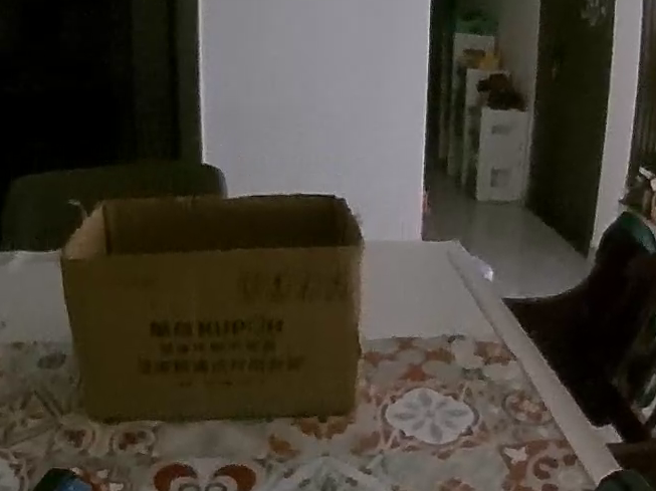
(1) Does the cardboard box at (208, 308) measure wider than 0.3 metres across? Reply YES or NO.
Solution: NO
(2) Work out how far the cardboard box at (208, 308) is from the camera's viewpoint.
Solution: 452 millimetres
